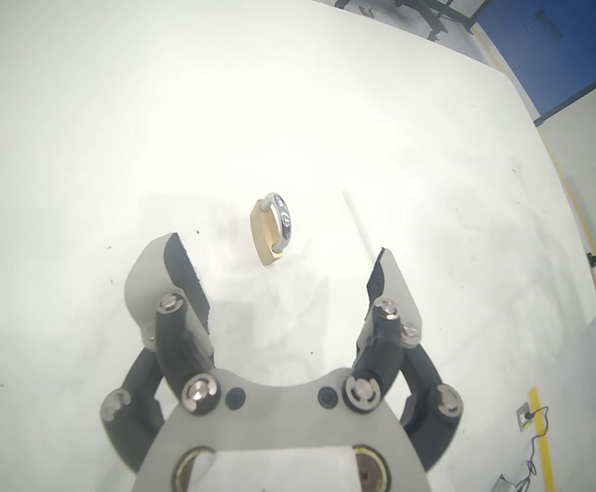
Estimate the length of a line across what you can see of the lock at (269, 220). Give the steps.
Real size: about 4.6 cm
Opposite edges: (265, 197), (278, 258)
Size in the image = sqrt((278 - 265)^2 + (258 - 197)^2) = 62 px
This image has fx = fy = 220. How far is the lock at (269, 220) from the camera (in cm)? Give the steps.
Distance = focal length * real size / size in the image = 220 * 4.6 / 62 = 16.3 cm
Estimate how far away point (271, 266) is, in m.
0.186
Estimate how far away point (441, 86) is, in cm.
35.9
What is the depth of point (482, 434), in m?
0.213
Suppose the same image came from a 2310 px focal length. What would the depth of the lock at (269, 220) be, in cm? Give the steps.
Distance = focal length * real size / size in the image = 2310 * 4.6 / 62 = 171.4 cm
